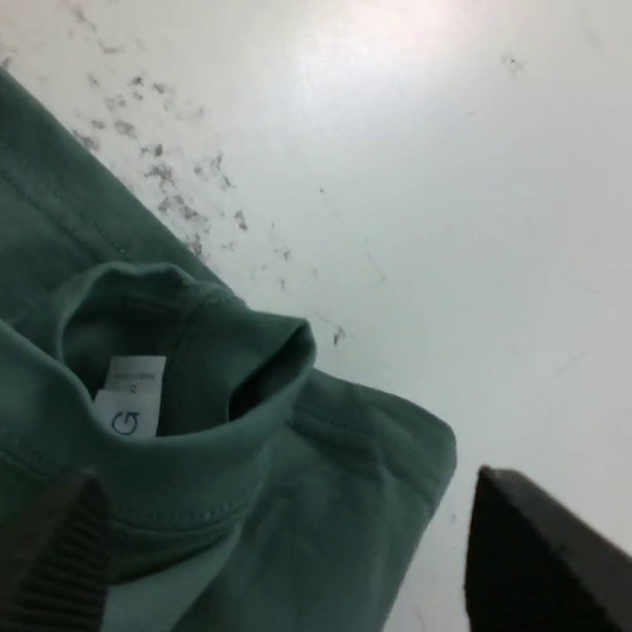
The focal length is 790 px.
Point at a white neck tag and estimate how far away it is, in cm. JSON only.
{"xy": [131, 395], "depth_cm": 21.5}
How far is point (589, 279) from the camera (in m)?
0.367
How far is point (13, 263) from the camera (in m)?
0.211
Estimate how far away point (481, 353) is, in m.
0.320
